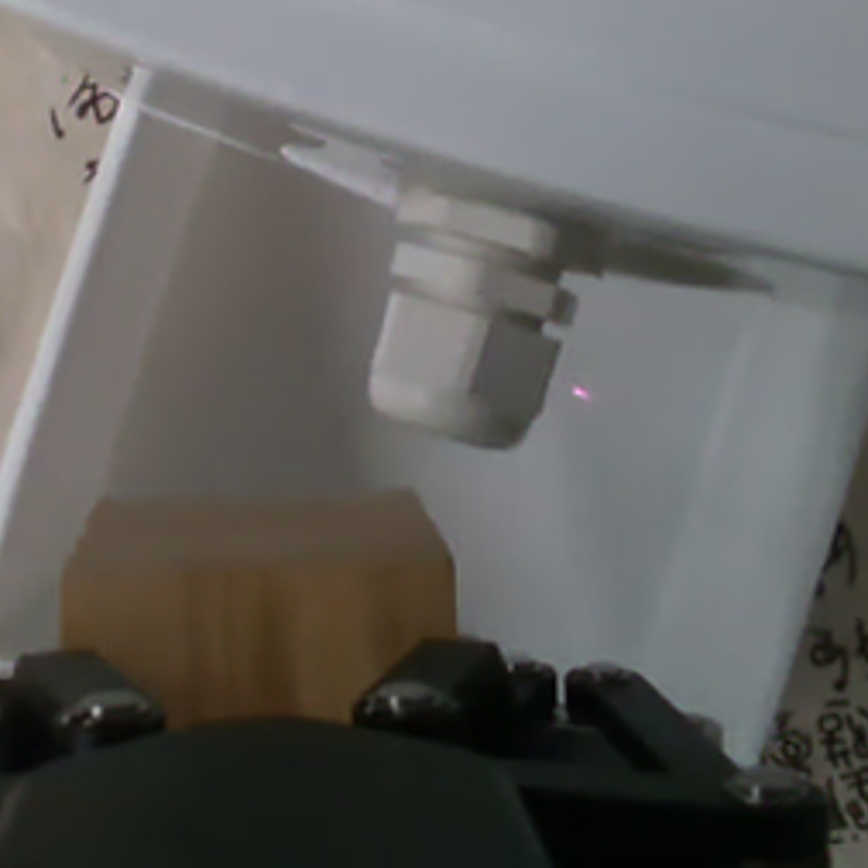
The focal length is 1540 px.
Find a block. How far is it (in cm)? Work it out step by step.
Location: (255, 598)
Endpoints: (62, 615), (453, 604)
Size in pixels = √((453 - 62)² + (615 - 604)²) = 391 px
Actual size ≈ 3.8 cm
Depth = focal length × actual size / size in pixels = 1540 × 3.8 / 391 = 15.0 cm
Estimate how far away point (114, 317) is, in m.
0.377
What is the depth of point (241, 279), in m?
0.385
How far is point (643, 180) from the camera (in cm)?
19.1
